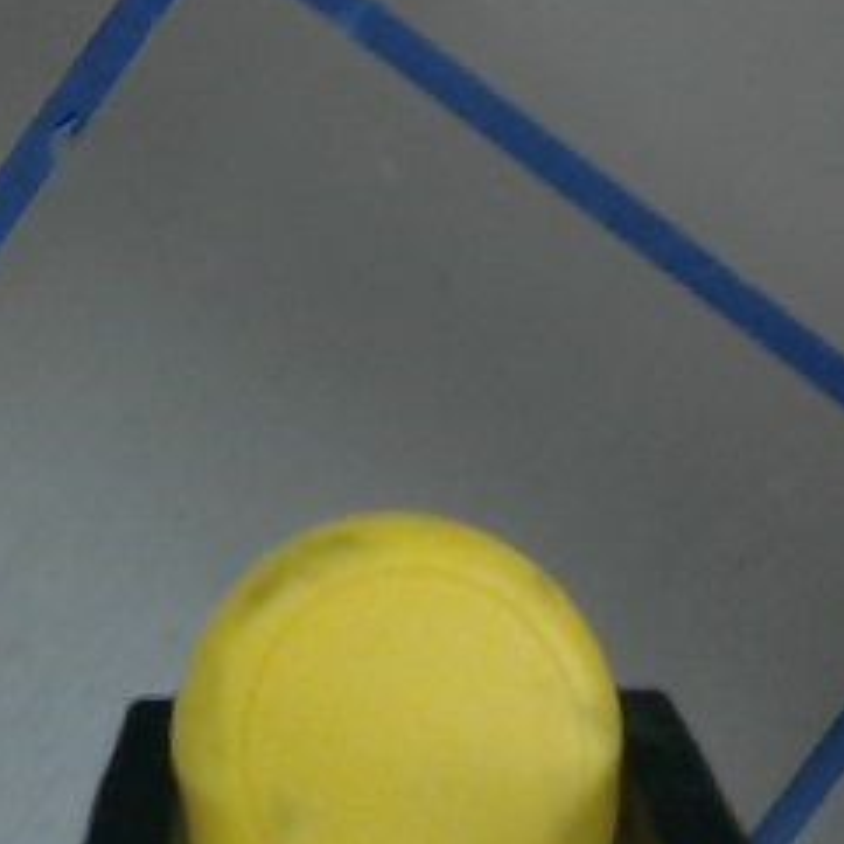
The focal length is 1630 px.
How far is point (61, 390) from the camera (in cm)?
37.0
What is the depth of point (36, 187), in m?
0.363
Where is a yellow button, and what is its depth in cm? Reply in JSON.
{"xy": [397, 712], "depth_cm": 14.1}
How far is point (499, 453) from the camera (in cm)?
38.4
